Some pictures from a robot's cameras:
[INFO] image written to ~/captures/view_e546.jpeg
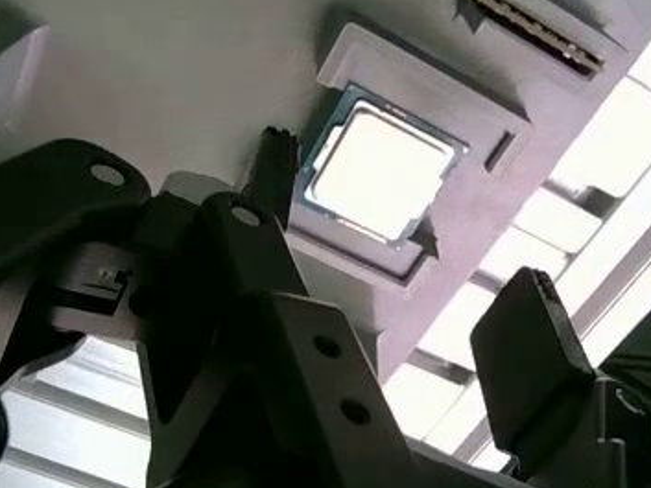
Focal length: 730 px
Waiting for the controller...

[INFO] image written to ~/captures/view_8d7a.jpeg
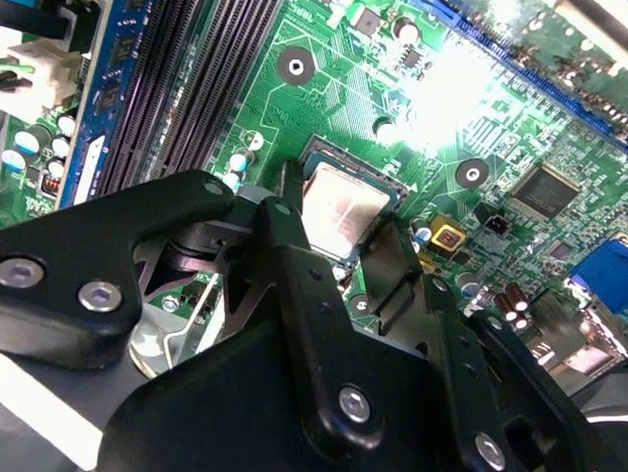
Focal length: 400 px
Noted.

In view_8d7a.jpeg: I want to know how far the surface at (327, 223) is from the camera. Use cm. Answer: 15.2 centimeters.
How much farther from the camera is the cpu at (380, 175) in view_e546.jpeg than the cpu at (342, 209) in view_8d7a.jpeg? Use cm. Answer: 5.3 centimeters.
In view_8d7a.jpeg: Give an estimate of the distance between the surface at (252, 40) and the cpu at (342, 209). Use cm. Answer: 6.4 centimeters.
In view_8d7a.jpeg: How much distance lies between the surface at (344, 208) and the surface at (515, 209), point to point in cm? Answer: 6.9 centimeters.
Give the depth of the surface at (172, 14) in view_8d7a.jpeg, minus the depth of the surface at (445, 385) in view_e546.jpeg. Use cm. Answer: -15.1 centimeters.
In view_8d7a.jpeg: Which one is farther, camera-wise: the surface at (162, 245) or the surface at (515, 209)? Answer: The surface at (515, 209).
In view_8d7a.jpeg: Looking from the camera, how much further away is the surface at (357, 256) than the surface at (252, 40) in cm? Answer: 3.8 centimeters.
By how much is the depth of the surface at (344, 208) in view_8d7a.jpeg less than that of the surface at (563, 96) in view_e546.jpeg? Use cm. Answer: 5.3 centimeters.
